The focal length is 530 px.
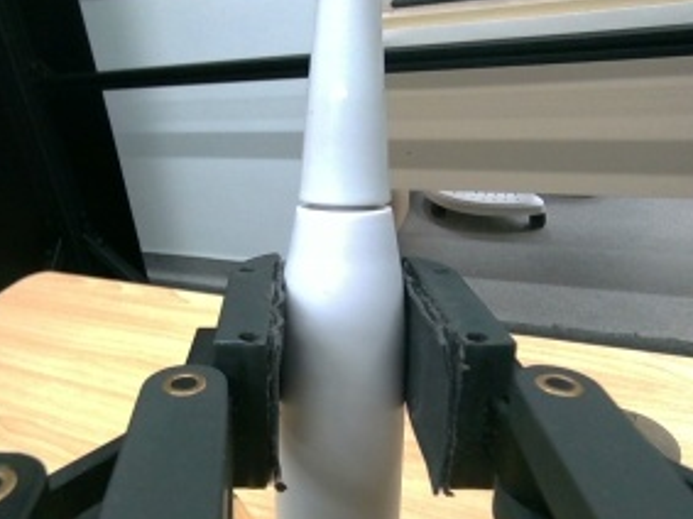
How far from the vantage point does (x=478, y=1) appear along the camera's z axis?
4.051 ft

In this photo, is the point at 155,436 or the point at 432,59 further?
the point at 432,59

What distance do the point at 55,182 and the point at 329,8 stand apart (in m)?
1.478

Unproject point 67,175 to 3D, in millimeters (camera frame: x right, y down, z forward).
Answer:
(-755, -229, 1368)

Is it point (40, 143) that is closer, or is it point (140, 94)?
point (40, 143)

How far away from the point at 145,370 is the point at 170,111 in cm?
123.7

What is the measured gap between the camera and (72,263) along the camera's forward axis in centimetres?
146.9

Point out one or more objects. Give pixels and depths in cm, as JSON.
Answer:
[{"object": "toothbrush handle", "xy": [341, 341], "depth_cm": 9.3}]

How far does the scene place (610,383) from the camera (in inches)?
13.41

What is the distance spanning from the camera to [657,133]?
3.622ft

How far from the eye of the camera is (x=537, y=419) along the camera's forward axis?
0.218 feet

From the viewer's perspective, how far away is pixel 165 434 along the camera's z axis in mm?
59

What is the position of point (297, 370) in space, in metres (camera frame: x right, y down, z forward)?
(-0.009, 0.020, 0.095)

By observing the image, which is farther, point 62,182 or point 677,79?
point 62,182

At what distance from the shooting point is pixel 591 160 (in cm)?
116.6

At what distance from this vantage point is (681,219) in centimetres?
167.1

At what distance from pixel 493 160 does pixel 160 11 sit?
3.067ft

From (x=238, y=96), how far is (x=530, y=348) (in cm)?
118.5
